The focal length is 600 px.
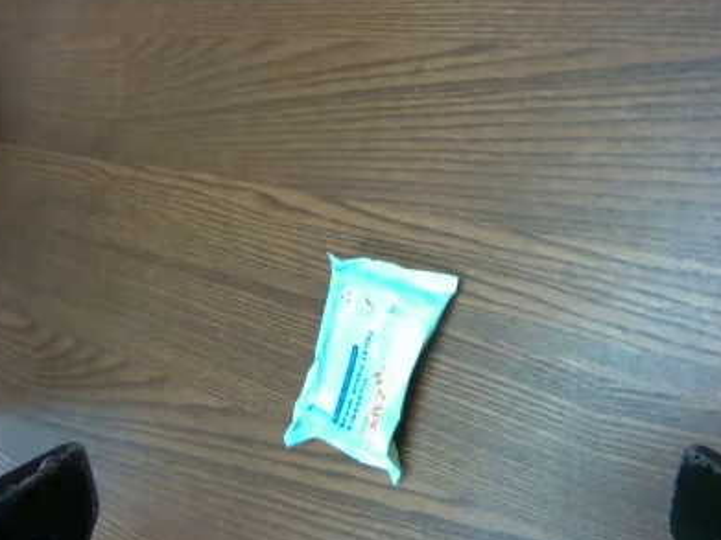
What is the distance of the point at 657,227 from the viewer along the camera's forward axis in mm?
324

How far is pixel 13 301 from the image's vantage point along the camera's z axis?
0.587 metres

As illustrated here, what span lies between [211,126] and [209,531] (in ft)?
1.032

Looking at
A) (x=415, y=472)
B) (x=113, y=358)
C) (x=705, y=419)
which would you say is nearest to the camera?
(x=705, y=419)

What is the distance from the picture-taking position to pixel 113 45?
0.580 metres

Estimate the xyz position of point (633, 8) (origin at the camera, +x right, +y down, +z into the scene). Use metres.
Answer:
(0.164, -0.157, 0.349)

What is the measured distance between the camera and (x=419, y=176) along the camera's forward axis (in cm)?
40.0

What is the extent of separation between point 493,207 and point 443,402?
12.5 cm

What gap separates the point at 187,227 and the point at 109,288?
96 mm

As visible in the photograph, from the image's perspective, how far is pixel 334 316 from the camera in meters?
0.381

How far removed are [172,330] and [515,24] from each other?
0.341 meters

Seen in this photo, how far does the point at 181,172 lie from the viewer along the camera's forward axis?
50.6cm

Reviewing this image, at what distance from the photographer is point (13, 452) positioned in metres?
0.550

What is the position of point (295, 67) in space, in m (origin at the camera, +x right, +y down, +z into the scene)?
(-0.050, -0.159, 0.466)

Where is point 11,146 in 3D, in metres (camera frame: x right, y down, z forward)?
(-0.364, -0.130, 0.632)

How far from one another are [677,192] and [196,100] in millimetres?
381

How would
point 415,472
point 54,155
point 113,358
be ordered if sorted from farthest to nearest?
point 54,155 > point 113,358 > point 415,472

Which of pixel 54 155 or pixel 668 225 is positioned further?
pixel 54 155

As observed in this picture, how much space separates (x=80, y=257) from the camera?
21.66 inches

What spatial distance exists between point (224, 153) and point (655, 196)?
32.2 centimetres

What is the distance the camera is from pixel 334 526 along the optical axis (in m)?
0.389

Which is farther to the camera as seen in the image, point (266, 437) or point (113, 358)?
point (113, 358)
